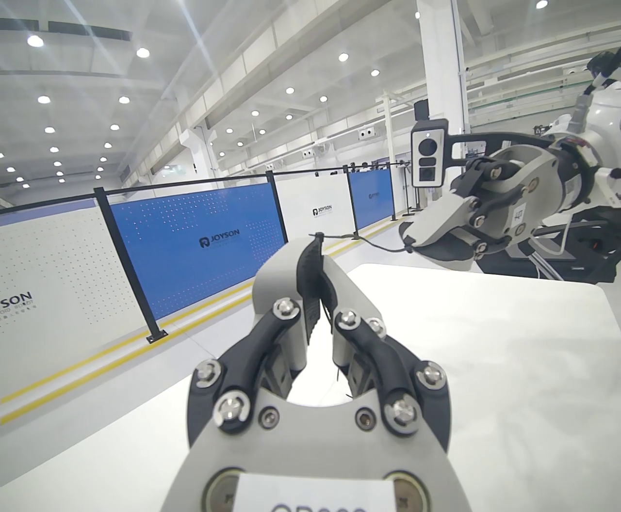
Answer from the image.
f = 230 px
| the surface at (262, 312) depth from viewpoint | 9.9 cm |
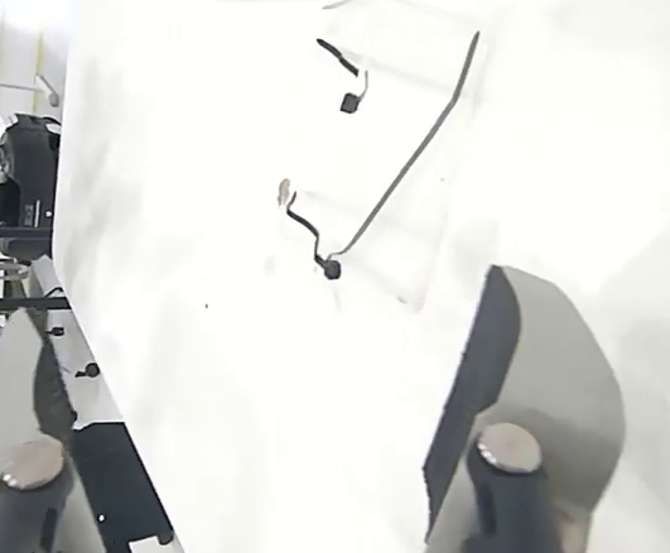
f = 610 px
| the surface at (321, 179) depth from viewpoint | 24.4 cm |
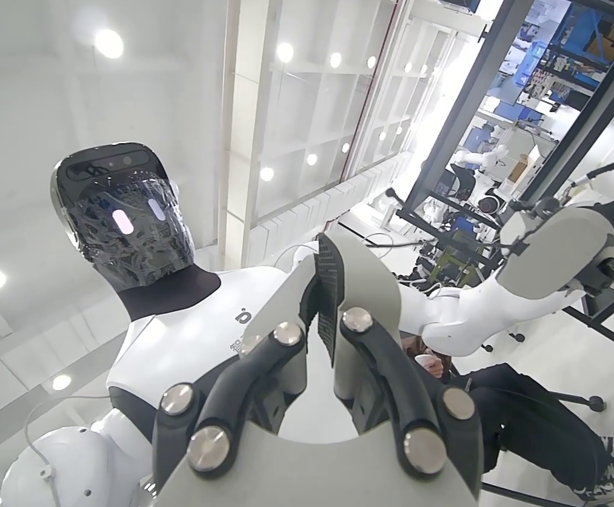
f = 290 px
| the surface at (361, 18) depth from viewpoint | 340.6 cm |
